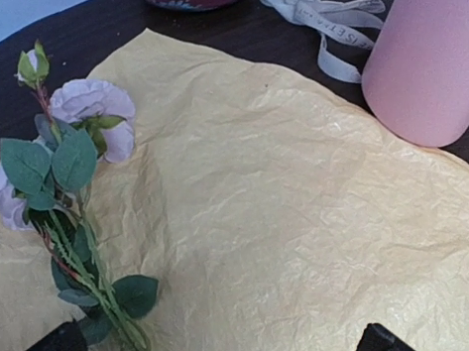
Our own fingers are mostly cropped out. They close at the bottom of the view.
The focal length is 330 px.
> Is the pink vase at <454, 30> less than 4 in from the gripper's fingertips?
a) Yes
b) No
b
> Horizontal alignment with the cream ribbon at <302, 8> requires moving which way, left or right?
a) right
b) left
a
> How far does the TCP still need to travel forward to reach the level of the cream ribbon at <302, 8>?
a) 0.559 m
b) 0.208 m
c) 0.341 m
c
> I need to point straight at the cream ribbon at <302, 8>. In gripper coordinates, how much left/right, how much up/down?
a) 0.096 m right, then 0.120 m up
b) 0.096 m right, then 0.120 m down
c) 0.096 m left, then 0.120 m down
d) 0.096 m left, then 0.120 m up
a
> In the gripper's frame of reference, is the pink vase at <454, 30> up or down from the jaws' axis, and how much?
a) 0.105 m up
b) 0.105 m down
a
